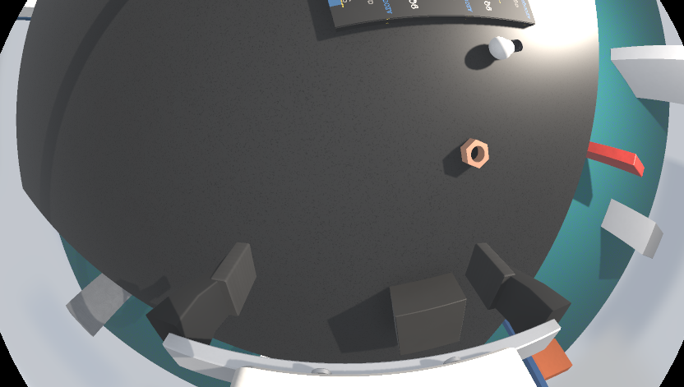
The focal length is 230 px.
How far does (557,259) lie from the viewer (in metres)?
1.32

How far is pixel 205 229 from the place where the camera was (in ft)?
0.83

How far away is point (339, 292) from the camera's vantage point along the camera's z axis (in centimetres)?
27.3

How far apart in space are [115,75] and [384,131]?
15.37 inches

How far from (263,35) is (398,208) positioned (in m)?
0.23

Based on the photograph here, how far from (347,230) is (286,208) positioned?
2.71 inches

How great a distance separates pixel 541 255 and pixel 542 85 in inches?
9.51

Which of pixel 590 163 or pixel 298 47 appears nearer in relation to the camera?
pixel 298 47

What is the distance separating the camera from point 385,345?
0.31 metres

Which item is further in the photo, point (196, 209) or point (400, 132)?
point (196, 209)

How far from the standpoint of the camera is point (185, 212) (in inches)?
9.75

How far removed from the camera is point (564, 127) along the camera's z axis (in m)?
0.19

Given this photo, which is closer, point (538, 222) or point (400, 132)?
point (400, 132)

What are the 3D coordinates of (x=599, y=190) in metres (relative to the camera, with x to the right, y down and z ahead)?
(2.258, -0.027, 1.101)

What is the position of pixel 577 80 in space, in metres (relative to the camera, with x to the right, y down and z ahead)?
(0.318, -0.154, 0.165)

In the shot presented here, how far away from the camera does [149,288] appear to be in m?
0.31

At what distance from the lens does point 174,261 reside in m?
0.28
